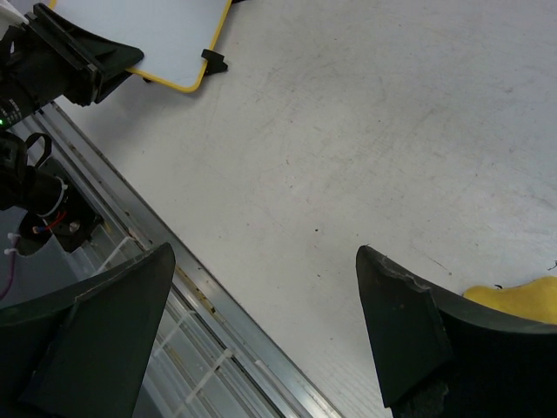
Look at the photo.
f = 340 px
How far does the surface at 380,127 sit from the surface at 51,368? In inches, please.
14.5 inches
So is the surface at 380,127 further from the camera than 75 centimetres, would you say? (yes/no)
no
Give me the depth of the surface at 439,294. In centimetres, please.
9.1 centimetres
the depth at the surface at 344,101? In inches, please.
16.0 inches
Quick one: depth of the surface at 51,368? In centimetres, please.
7.0 centimetres
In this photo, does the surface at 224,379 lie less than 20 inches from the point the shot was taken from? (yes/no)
yes
